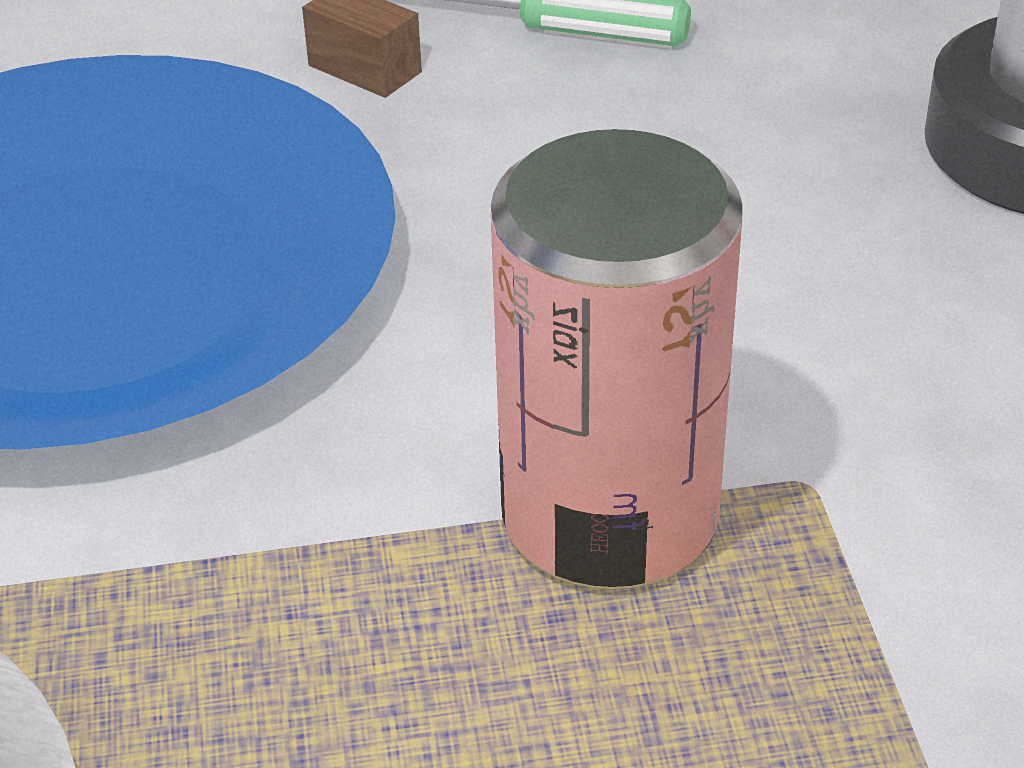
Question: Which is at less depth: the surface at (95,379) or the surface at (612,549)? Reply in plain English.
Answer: That's the surface at (612,549).

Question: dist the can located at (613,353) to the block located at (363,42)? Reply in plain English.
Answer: The distance is about 29.3 centimetres.

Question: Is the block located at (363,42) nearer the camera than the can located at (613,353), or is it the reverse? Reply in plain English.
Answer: I'd say the can.

